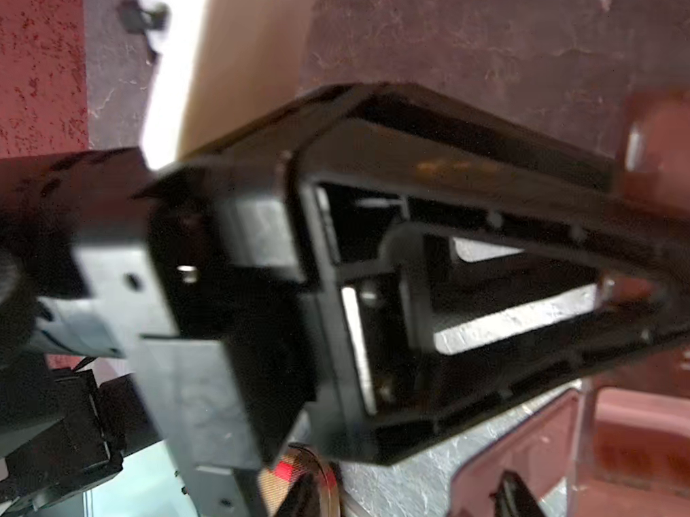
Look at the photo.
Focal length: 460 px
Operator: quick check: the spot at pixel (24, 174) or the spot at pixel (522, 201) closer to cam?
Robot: The spot at pixel (522, 201)
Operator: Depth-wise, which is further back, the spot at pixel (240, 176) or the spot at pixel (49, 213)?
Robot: The spot at pixel (49, 213)
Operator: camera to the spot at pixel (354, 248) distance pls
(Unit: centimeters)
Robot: About 7.8 cm
